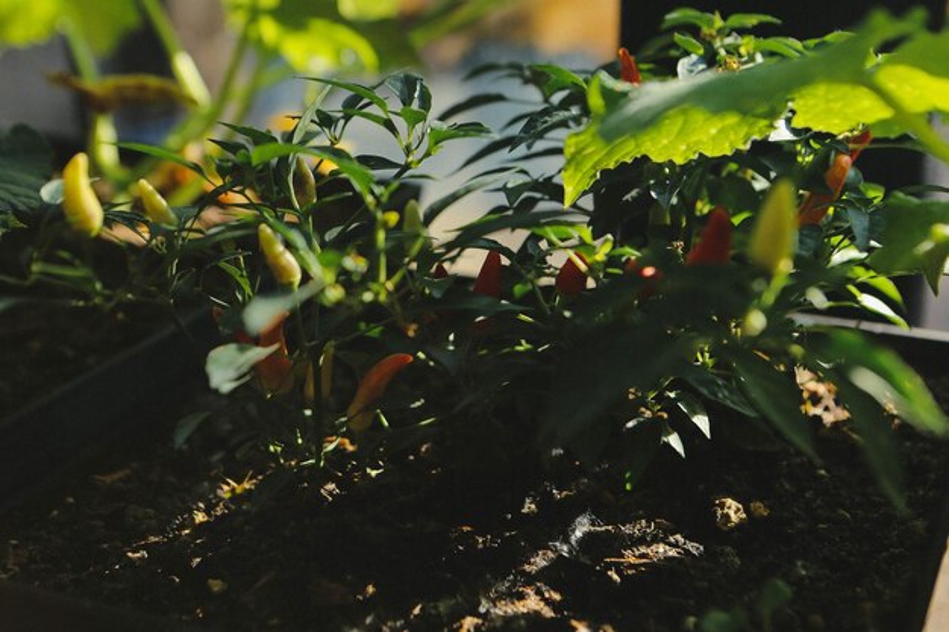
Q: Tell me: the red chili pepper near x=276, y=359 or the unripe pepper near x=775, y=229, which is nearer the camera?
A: The unripe pepper is the nearer one.
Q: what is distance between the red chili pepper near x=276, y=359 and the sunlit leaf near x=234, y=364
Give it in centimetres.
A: The distance is about 12 cm.
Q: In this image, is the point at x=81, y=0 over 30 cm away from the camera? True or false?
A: True
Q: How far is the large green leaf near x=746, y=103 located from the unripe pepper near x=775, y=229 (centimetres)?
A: They're about 5 cm apart.
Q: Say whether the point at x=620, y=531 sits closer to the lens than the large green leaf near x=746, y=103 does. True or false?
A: False
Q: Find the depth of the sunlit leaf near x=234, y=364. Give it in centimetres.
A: Close to 74 cm.
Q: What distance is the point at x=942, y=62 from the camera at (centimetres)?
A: 70 cm from the camera.
